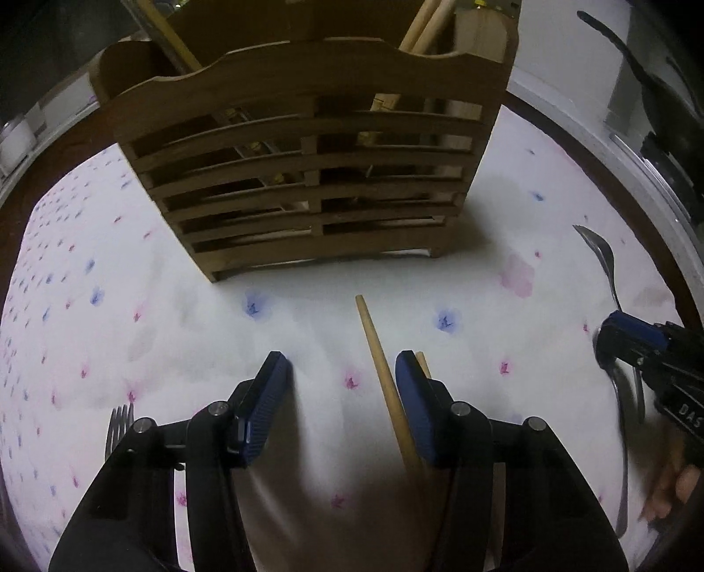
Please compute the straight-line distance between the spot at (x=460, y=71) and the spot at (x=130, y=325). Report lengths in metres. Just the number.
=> 0.206
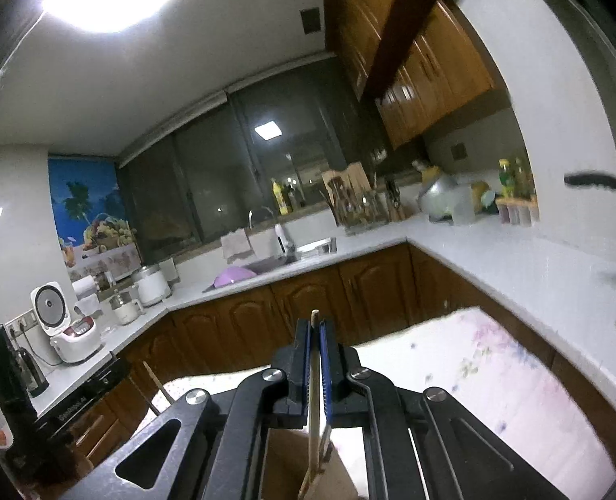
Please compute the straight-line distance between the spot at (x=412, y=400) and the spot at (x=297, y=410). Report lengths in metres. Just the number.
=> 0.035
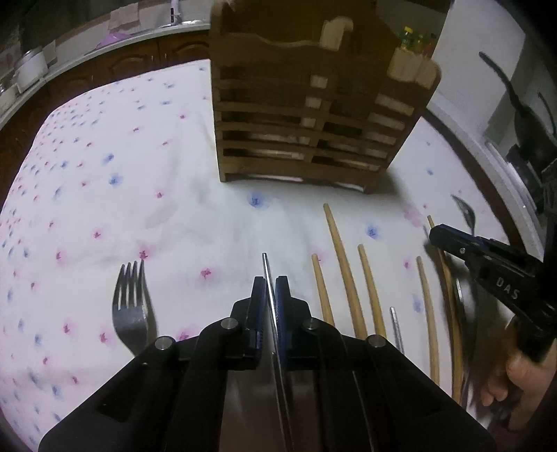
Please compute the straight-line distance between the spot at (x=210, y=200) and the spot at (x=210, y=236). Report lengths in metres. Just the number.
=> 0.032
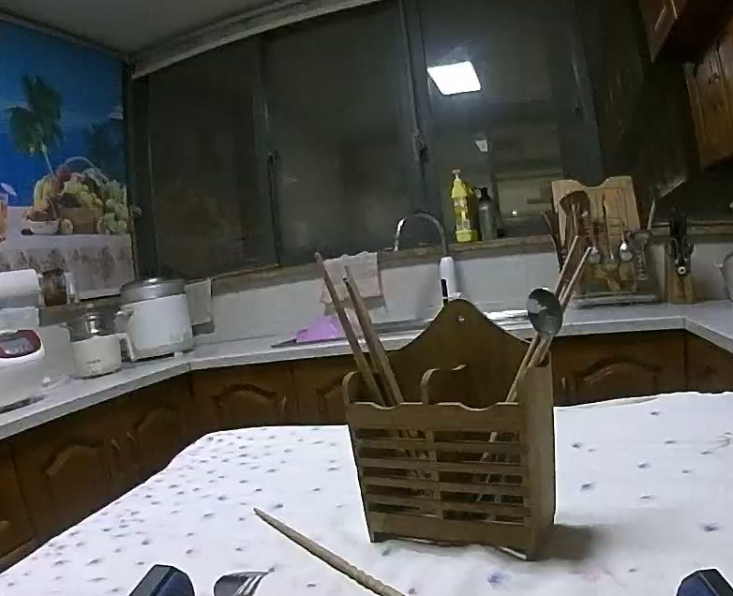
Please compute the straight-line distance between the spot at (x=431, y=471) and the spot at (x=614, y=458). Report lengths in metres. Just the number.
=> 0.248
